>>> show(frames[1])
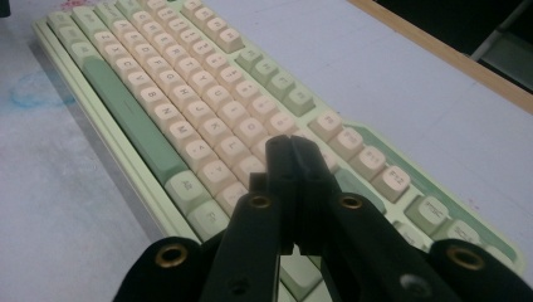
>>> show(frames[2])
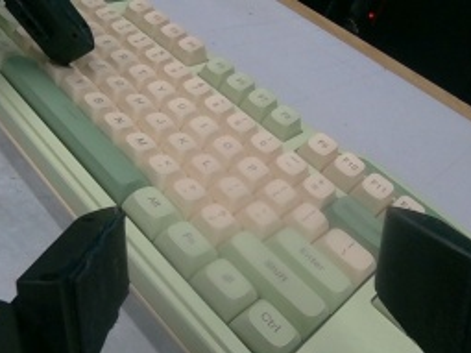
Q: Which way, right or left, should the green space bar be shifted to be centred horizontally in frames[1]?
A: right
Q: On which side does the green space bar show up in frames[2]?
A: left
